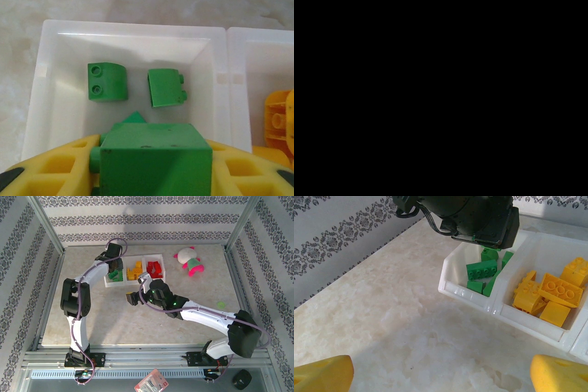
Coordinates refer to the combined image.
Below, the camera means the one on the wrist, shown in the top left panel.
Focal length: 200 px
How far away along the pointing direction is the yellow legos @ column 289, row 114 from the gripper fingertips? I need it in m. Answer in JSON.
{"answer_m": 0.065}
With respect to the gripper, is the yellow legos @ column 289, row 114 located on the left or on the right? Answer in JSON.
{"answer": "right"}
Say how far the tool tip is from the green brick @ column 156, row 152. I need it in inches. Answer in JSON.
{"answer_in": 1.4}
